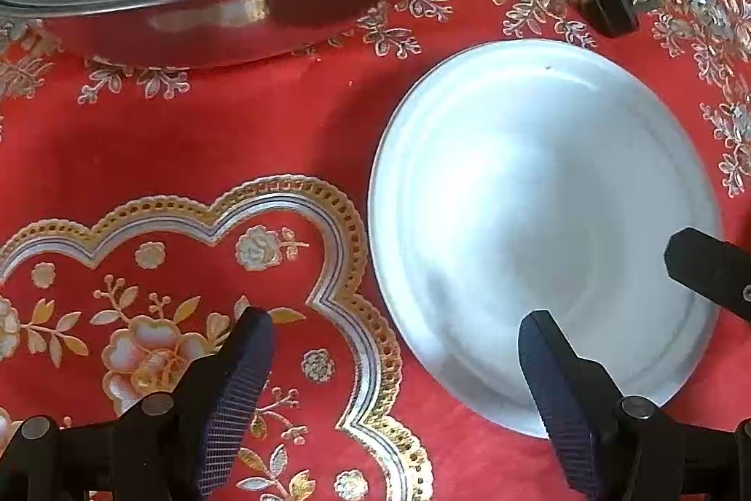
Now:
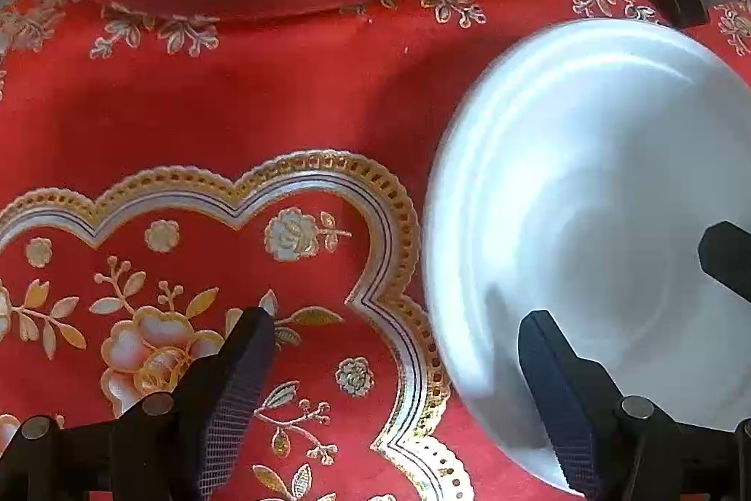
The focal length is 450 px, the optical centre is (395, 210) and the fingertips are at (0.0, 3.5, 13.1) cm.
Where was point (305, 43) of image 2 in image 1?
[264, 84]
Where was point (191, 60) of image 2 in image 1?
[167, 103]
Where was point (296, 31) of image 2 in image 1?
[256, 74]
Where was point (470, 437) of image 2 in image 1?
[423, 415]
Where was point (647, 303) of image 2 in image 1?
[580, 278]
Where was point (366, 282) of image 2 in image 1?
[323, 284]
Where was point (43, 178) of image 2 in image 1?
[43, 211]
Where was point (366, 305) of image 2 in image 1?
[324, 304]
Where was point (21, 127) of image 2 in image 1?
[20, 167]
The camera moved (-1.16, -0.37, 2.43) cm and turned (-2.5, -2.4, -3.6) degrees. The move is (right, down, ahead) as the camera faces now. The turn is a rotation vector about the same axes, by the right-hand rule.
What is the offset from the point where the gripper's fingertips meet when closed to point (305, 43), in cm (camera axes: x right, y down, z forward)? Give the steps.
In image 1: (264, 84)
Lens distortion: too large to triangulate
Estimated depth ≈ 15.2 cm
Right of the camera ≈ -3.2 cm
Down from the camera ≈ -6.0 cm
Offset = (right, down, depth) − fingertips = (-3.2, -6.0, 15.2) − (0.0, 3.5, 13.1) = (-3.2, -9.5, 2.1) cm
If I closed now, would that point be between the fingertips? no
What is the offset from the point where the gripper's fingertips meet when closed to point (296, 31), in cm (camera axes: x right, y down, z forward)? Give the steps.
In image 1: (256, 74)
Lens distortion: too large to triangulate
Estimated depth ≈ 15.3 cm
Right of the camera ≈ -3.6 cm
Down from the camera ≈ -6.5 cm
Offset = (right, down, depth) − fingertips = (-3.6, -6.5, 15.3) − (0.0, 3.5, 13.1) = (-3.6, -10.0, 2.2) cm
If I closed now, would that point be between the fingertips? no
